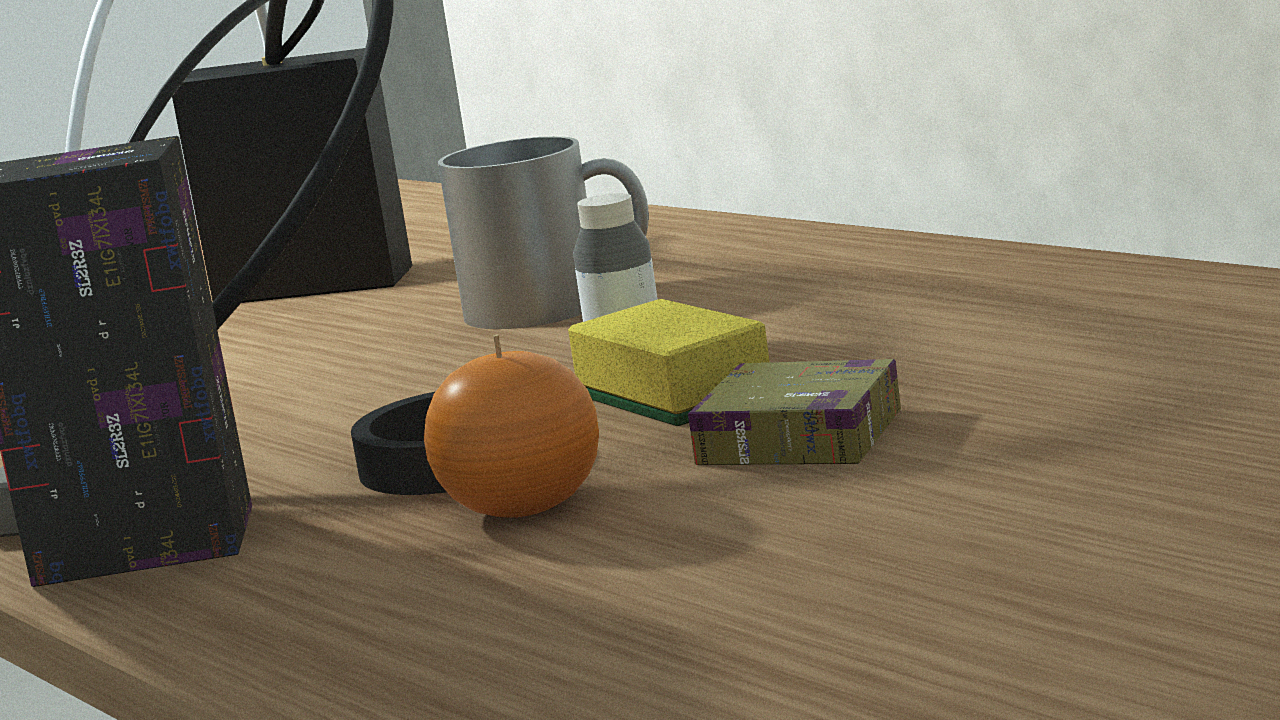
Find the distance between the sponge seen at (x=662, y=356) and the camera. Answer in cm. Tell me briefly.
Close to 107 cm.
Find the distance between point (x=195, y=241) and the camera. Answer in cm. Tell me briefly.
Close to 100 cm.
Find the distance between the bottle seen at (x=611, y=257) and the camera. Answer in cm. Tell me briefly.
Close to 118 cm.
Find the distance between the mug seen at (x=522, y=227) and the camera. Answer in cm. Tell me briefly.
Close to 129 cm.
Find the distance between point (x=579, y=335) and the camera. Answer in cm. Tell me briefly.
Close to 113 cm.
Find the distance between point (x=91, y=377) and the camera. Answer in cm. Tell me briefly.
Close to 95 cm.
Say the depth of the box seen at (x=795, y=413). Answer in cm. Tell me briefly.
Maybe 99 cm.
